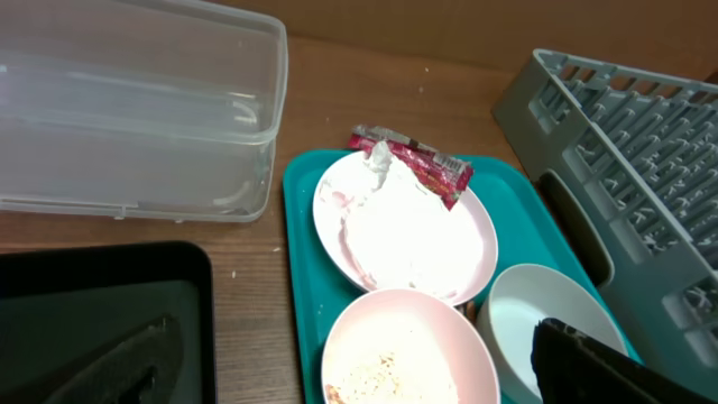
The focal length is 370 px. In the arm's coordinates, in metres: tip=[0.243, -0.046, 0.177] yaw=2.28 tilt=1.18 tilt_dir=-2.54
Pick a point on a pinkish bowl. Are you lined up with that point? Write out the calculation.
Pinkish bowl: at (410, 336)
Spot straight below the gripper: below the image
Gap right in the image: about 0.089 m
Gap up in the image: about 0.070 m
Image right, in the arm's axes = (cos(yaw), sin(yaw)) = (cos(2.28), sin(2.28)) = (-0.651, 0.759)
Image up, in the arm's axes = (-sin(yaw), cos(yaw)) = (-0.759, -0.651)
Move = gap right * image right + gap up * image up = 0.089 * (-0.651, 0.759) + 0.070 * (-0.759, -0.651) = (-0.111, 0.022) m
Goal = tip + move = (0.243, -0.046) + (-0.111, 0.022) = (0.132, -0.024) m
Length of the move = sqrt((-0.111)^2 + 0.022^2) = 0.113 m
Lined up (within 0.02 m)? 0.113 >= 0.02, so no
